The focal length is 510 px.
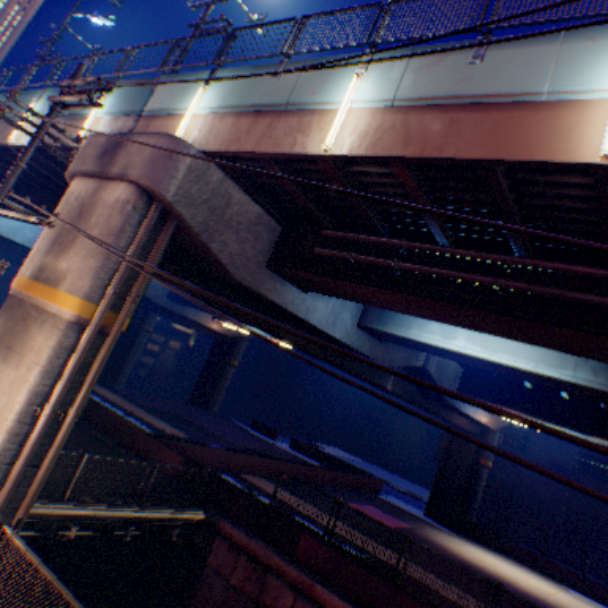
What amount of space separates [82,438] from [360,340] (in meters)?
11.9

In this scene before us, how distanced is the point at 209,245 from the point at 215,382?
40.0 meters

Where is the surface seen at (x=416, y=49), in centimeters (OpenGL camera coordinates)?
(220, 503, -926)

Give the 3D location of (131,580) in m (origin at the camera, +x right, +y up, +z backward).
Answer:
(-5.95, -9.54, -19.81)

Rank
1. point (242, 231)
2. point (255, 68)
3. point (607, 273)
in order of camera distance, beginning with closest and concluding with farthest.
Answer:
point (607, 273) < point (255, 68) < point (242, 231)

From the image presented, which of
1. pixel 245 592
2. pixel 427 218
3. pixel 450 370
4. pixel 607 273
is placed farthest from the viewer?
pixel 450 370

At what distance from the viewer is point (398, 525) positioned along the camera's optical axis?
29.0 m

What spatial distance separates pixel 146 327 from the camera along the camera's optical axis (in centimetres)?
6119

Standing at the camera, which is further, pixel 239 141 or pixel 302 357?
pixel 239 141

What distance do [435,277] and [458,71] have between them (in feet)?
14.9

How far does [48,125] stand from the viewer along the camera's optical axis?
11.5 m

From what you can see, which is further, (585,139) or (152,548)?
(152,548)

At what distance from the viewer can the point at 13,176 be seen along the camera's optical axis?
37.0 ft

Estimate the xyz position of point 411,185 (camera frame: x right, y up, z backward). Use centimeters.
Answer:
(208, 232, -941)

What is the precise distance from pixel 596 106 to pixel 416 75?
3.43 metres

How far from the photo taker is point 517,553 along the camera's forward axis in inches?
1273

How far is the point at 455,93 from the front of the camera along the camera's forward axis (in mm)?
8336

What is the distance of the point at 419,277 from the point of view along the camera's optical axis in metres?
11.5

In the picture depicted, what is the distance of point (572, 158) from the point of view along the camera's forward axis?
6785 mm

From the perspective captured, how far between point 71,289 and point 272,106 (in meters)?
5.98

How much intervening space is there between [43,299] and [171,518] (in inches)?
369

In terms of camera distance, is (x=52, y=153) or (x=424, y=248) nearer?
(x=424, y=248)

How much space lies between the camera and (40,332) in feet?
38.2
